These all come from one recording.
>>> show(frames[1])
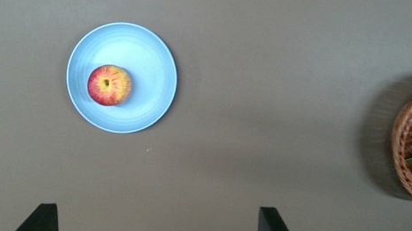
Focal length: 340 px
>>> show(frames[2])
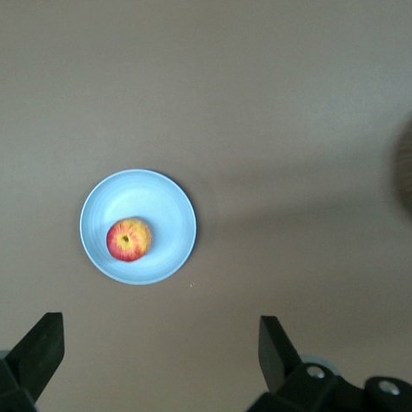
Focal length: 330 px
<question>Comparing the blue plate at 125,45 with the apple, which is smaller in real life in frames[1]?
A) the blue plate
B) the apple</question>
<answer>B</answer>
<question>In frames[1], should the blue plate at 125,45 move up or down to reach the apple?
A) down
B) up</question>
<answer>A</answer>
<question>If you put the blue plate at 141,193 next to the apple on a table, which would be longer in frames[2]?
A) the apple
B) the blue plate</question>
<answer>B</answer>
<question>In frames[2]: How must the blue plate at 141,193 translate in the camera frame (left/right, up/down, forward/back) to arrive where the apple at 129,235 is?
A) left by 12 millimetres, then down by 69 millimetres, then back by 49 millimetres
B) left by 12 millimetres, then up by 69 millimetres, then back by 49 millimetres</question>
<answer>A</answer>
